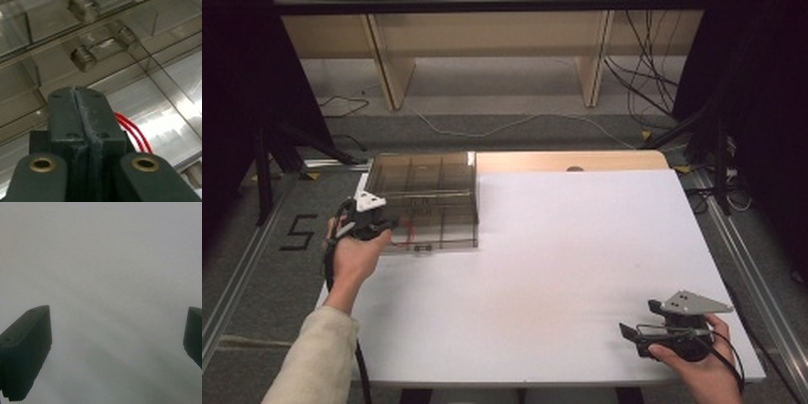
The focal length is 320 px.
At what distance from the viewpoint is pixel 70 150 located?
8.0 cm

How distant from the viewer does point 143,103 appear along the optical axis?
0.21 metres

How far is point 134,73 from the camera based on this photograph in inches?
8.48

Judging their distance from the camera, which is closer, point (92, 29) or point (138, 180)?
point (138, 180)

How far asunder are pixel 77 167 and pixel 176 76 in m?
0.15

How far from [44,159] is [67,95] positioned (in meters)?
0.04

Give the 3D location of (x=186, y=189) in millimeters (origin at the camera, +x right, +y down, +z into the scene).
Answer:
(17, 18, 67)

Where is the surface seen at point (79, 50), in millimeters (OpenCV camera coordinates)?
(-11, -25, 157)

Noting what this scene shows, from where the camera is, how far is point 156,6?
0.546 ft

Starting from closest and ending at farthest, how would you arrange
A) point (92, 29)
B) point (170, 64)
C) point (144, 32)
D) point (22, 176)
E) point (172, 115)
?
point (22, 176) < point (92, 29) < point (144, 32) < point (172, 115) < point (170, 64)

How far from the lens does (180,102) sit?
0.672 ft

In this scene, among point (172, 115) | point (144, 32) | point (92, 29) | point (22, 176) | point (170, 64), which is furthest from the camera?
point (170, 64)

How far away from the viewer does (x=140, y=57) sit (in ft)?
0.70

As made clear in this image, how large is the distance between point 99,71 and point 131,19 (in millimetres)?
57

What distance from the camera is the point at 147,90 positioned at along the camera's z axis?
0.21 m

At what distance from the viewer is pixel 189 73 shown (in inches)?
8.73

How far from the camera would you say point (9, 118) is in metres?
0.19

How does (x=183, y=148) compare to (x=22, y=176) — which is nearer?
(x=22, y=176)

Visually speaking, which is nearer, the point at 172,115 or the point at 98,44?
the point at 98,44

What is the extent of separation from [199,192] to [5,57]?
12.5cm

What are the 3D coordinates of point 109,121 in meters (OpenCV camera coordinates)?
(0.002, 0.006, 0.090)

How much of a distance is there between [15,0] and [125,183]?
0.266ft
